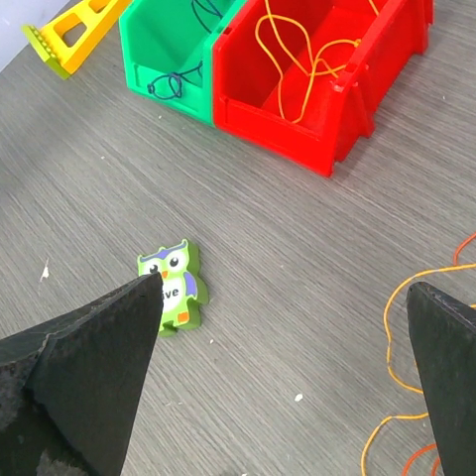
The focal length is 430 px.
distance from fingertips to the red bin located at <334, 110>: 0.176 metres
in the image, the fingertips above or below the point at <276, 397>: above
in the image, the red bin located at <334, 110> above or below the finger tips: above
